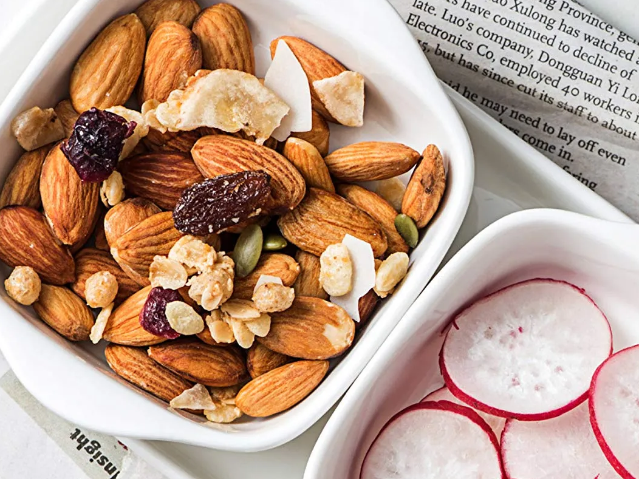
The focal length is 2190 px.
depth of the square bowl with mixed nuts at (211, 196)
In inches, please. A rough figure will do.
17 inches
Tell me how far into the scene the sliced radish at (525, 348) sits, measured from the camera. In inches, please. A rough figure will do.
18 inches
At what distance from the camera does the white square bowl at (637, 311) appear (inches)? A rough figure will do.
18 inches
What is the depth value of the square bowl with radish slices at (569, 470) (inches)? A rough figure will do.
18 inches
